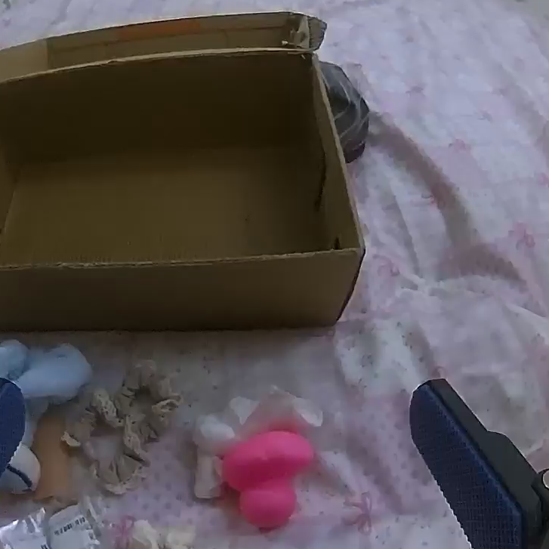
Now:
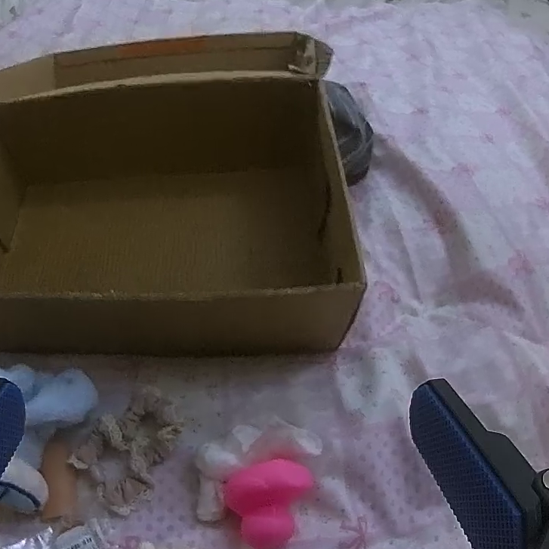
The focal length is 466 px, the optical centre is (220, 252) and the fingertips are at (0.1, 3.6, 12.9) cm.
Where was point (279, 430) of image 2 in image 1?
[278, 400]
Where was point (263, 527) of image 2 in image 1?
[264, 503]
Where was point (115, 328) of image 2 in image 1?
[108, 301]
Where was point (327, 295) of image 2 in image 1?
[325, 261]
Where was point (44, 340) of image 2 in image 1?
[37, 318]
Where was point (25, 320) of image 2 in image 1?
[17, 296]
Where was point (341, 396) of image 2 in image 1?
[342, 368]
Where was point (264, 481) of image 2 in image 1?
[264, 454]
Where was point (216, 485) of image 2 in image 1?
[214, 460]
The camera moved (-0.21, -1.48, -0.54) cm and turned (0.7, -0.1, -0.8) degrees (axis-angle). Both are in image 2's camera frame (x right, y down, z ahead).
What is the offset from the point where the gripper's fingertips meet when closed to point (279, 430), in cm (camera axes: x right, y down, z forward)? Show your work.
In image 1: (278, 400)
Lens distortion: too large to triangulate
Estimated depth ≈ 22.5 cm
Right of the camera ≈ 3.0 cm
Down from the camera ≈ 9.1 cm
From the fingertips = (right, down, depth) - fingertips = (3.0, 9.1, 22.5) - (0.1, 3.6, 12.9) = (2.9, 5.5, 9.6) cm
Between the fingers? no
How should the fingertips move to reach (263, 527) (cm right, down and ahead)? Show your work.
In image 1: (264, 503)
Lens distortion: too large to triangulate
Estimated depth ≈ 20.3 cm
Right of the camera ≈ 2.2 cm
Down from the camera ≈ 13.8 cm
From the fingertips = (right, down, depth) - fingertips = (2.2, 13.8, 20.3) - (0.1, 3.6, 12.9) = (2.1, 10.2, 7.4) cm
Between the fingers? no
